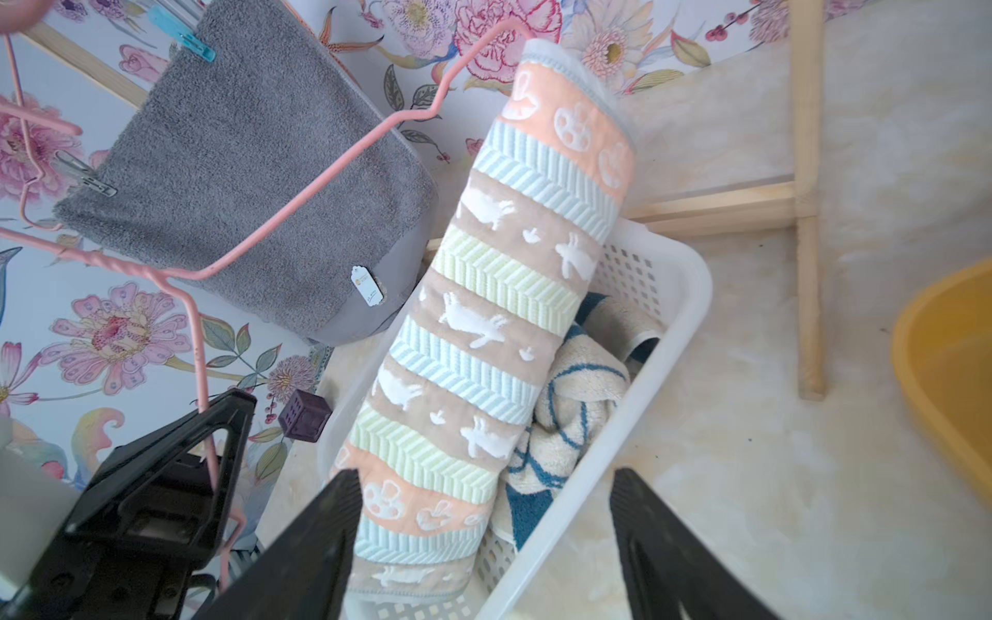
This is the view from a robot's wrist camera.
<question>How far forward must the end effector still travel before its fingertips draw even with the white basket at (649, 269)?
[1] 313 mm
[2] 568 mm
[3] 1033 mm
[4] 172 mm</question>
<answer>[4]</answer>
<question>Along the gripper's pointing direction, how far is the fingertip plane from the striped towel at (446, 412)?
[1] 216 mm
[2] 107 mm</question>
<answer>[2]</answer>
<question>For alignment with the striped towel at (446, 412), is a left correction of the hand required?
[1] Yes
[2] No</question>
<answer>[1]</answer>
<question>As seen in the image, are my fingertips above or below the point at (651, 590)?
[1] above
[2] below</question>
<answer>[1]</answer>
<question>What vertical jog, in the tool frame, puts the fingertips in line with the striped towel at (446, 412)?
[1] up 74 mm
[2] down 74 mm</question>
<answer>[2]</answer>
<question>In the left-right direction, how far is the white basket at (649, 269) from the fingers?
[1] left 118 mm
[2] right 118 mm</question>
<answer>[2]</answer>
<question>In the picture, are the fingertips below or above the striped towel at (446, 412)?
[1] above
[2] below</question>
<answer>[2]</answer>
